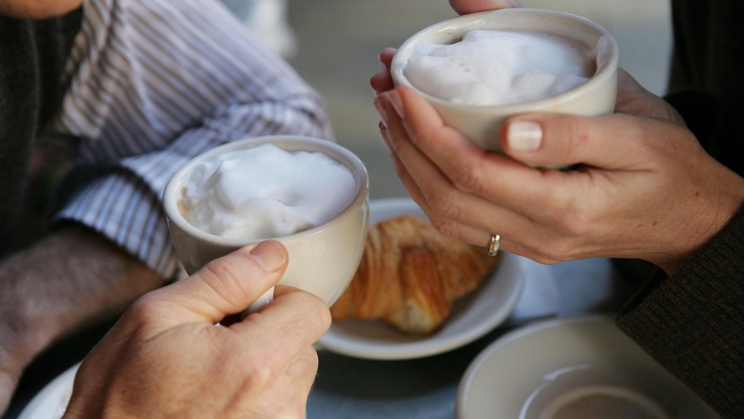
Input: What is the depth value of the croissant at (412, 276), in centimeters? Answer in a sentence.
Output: Relative to the camera, the croissant at (412, 276) sits at a depth of 63.9 centimeters.
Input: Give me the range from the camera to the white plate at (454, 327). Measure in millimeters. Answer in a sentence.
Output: Measured from the camera, the white plate at (454, 327) is 613 millimeters away.
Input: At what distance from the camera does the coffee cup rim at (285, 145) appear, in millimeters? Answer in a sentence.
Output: Measured from the camera, the coffee cup rim at (285, 145) is 509 millimeters away.
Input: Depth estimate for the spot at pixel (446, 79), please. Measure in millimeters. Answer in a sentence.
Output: The spot at pixel (446, 79) lies at roughly 437 millimeters from the camera.
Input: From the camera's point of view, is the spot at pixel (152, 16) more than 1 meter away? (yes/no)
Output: no
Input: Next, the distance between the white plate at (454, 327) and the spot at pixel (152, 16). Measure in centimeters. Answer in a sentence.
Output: Measured in 3D, the distance from the white plate at (454, 327) to the spot at pixel (152, 16) is 31.7 centimeters.
